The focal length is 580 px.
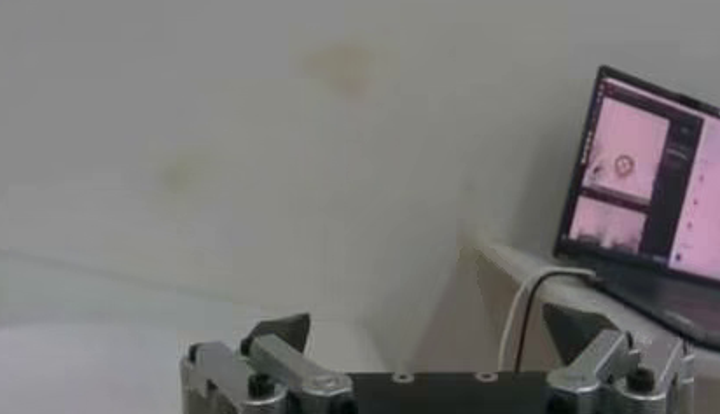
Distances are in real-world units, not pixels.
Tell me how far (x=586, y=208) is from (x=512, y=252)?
0.11m

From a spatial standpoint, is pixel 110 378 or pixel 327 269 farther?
pixel 327 269

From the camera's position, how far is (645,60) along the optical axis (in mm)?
836

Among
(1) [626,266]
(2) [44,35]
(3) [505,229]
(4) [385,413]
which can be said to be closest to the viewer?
(4) [385,413]

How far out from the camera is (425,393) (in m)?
0.16

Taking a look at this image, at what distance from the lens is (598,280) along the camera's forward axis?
62.6 cm

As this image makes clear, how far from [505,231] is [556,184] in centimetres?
10.5

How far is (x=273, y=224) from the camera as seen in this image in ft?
2.50

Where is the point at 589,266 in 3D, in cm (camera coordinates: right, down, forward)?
(29.7, 7.6, 72.2)

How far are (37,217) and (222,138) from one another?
0.23 m

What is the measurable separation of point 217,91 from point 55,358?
0.36 m

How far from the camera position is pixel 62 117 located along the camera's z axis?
689mm

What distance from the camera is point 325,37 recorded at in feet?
2.42

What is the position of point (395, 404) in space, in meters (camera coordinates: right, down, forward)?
(0.010, 0.054, 0.159)

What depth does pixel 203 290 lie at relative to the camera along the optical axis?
0.75 meters

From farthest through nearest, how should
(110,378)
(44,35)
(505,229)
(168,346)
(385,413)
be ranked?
(505,229)
(44,35)
(168,346)
(110,378)
(385,413)

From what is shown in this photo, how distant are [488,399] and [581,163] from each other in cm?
64.0

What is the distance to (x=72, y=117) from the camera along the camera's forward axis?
69.2 cm

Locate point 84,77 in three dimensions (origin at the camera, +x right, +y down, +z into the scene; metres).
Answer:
(-0.319, -0.151, 0.690)

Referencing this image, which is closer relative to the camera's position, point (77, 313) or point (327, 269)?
point (77, 313)

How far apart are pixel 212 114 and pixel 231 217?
13.1cm

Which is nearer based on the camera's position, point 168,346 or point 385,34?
point 168,346

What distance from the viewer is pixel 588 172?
0.74 metres
